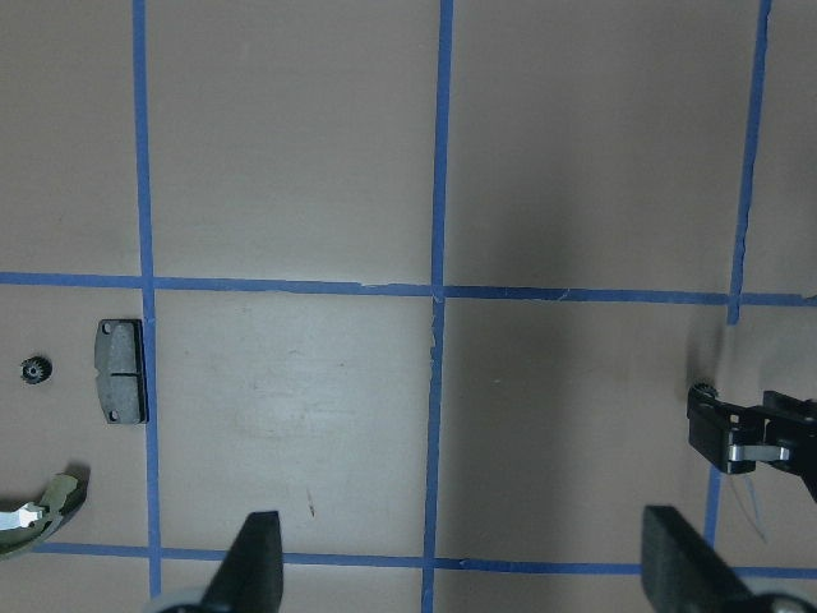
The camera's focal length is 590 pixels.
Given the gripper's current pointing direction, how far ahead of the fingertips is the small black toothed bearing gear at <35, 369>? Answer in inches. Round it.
12 in forward.
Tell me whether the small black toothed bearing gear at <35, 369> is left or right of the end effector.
Looks like left.
